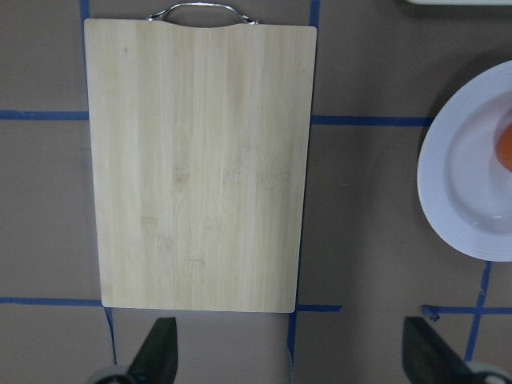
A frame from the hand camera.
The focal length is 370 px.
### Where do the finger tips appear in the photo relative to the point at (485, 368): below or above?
above

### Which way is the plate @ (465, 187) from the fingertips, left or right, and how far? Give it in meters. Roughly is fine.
0.22 m right

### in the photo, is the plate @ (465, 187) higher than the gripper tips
yes

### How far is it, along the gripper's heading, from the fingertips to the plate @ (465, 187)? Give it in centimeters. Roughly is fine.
28 cm

